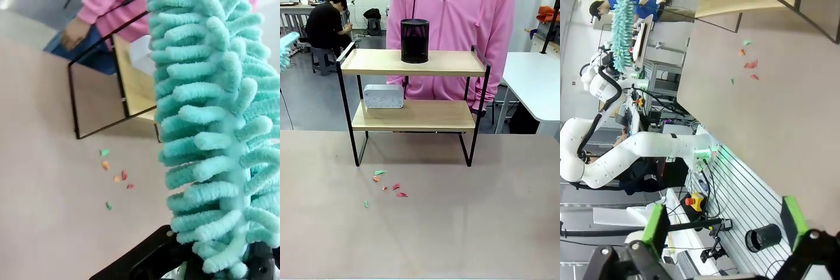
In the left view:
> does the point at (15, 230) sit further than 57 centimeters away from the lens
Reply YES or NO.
NO
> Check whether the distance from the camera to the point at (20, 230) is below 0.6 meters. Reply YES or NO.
YES
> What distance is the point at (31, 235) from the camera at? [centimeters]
35.9 centimeters
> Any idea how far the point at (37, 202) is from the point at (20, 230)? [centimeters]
7.9 centimeters
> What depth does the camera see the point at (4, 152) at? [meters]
0.374 meters
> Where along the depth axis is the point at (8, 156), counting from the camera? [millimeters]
380 millimeters
